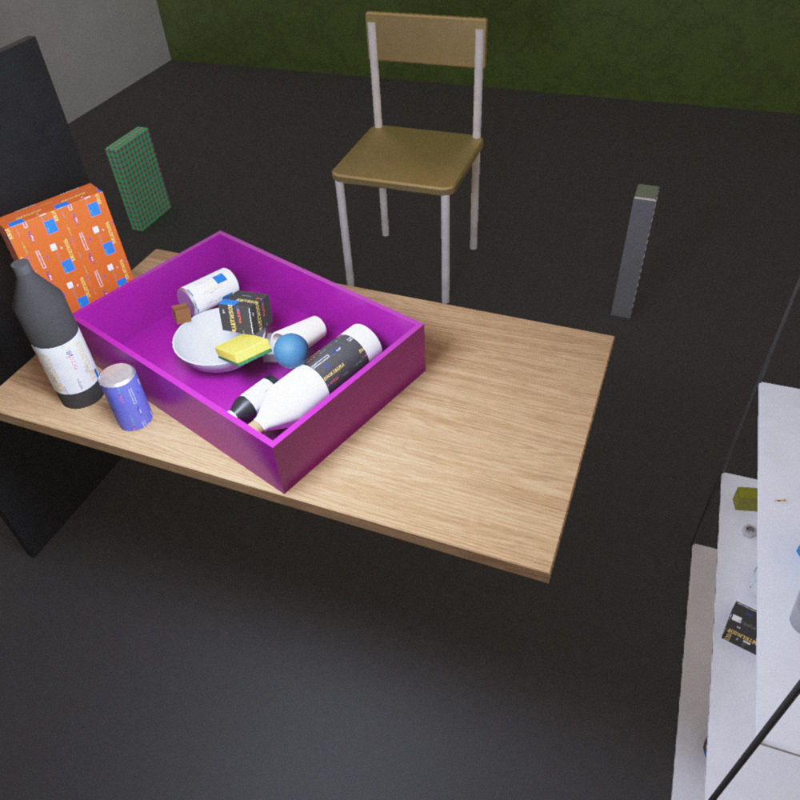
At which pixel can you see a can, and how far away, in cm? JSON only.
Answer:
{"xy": [208, 290], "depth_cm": 152.0}

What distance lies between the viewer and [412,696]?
1.58 metres

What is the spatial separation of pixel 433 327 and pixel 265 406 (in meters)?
0.44

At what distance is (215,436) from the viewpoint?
129.2cm

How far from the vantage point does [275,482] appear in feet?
4.04

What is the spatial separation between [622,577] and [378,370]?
2.949 ft

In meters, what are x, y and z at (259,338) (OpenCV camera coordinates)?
(-0.272, -0.119, 1.383)

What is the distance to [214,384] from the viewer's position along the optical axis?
1.45 metres

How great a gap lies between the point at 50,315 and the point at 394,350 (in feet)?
2.03

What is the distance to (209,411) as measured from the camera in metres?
1.24

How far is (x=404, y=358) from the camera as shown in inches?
53.70

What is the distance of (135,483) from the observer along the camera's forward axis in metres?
2.07

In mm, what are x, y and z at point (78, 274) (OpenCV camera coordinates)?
(-659, -256, 1460)

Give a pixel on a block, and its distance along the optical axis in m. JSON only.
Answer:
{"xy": [182, 314], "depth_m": 1.485}

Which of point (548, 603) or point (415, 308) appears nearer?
point (415, 308)

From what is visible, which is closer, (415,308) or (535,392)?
(535,392)

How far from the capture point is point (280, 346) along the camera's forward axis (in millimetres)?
1315

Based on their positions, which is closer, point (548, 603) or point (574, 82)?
point (548, 603)

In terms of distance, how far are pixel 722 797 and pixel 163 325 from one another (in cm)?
139.9
